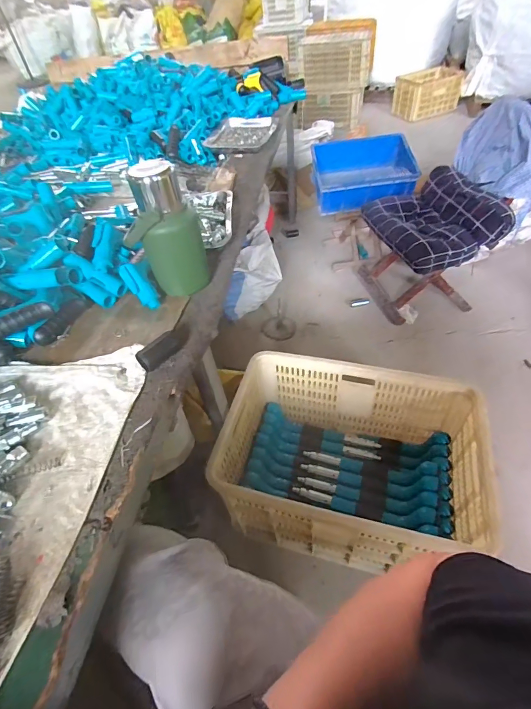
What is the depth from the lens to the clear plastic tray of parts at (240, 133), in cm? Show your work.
Edges: (203, 145), (276, 119)
Actual span across the line of sight: about 23.7 cm
Span in the image = sqrt((276 - 203)^2 + (145 - 119)^2) = 77 px
Focal length: about 360 px
Depth = focal length * actual span / span in the image = 360 * 23.7 / 77 = 110.8 cm
